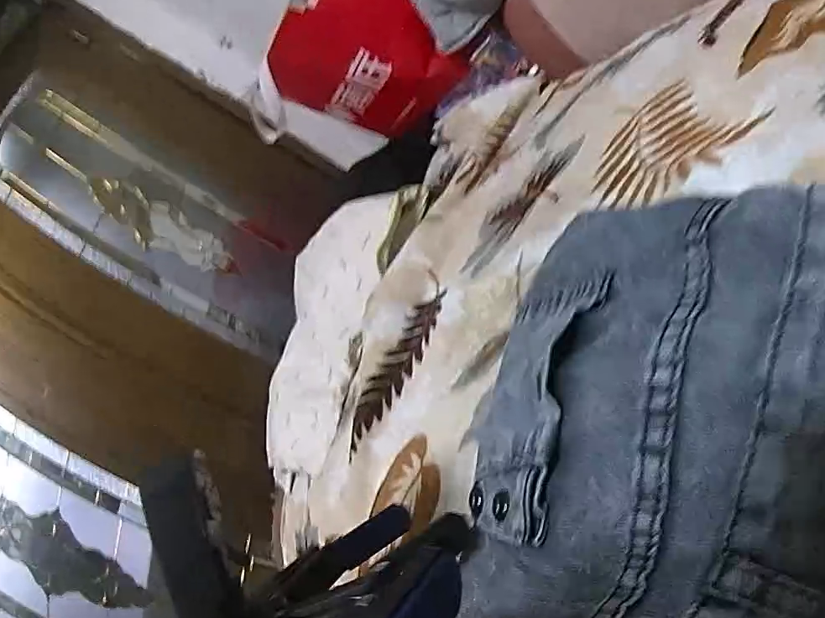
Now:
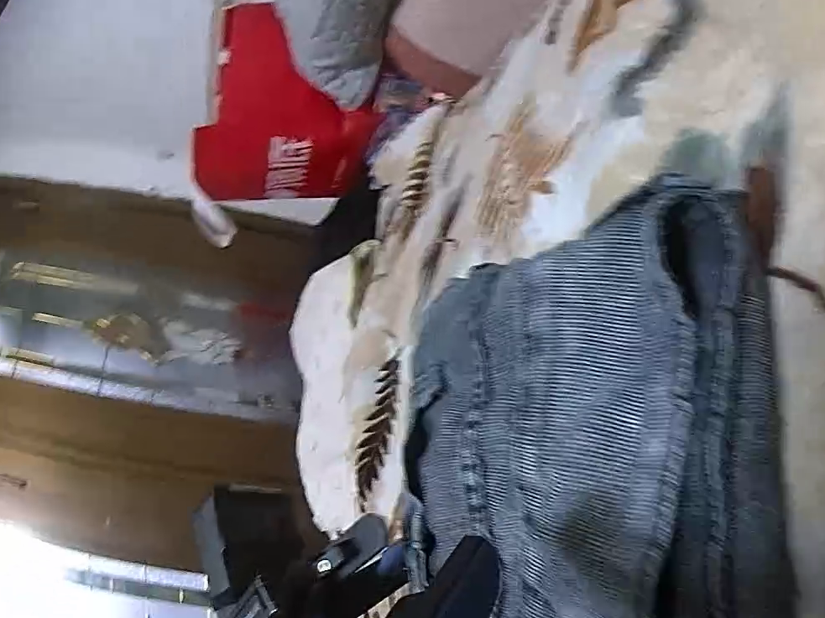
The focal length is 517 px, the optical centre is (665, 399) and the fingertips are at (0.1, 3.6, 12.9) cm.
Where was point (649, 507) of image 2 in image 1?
out of view
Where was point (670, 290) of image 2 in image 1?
out of view
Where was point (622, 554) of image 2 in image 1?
out of view
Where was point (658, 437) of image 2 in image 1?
out of view
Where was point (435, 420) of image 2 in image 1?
[598, 323]
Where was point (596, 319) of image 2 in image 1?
out of view
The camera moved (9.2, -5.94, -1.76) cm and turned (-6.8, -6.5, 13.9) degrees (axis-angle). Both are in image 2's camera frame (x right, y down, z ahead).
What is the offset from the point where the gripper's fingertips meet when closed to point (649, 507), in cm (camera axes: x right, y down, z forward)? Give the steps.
In image 1: out of view, so can't triangulate
Depth by eye ≈ 13.1 cm
Right of the camera = (x − centre x) × depth ÷ focal length = (649 − 665) × 13.1 ÷ 517 = -0.4 cm
Down from the camera = (y − centre y) × depth ÷ focal length = (507 − 399) × 13.1 ÷ 517 = 2.7 cm
From the fingertips = (right, down, depth) − fingertips = (-0.4, 2.7, 13.1) − (0.1, 3.6, 12.9) = (-0.5, -0.9, 0.2) cm
Would the fingertips close on that exact spot? yes
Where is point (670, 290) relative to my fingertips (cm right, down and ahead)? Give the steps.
In image 1: out of view, so can't triangulate
Depth by eye ≈ 13.3 cm
Right of the camera = (x − centre x) × depth ÷ focal length = (670 − 665) × 13.3 ÷ 517 = 0.1 cm
Down from the camera = (y − centre y) × depth ÷ focal length = (290 − 399) × 13.3 ÷ 517 = -2.8 cm
From the fingertips = (right, down, depth) − fingertips = (0.1, -2.8, 13.3) − (0.1, 3.6, 12.9) = (0.0, -6.4, 0.4) cm
Would the fingertips close on that exact spot? no
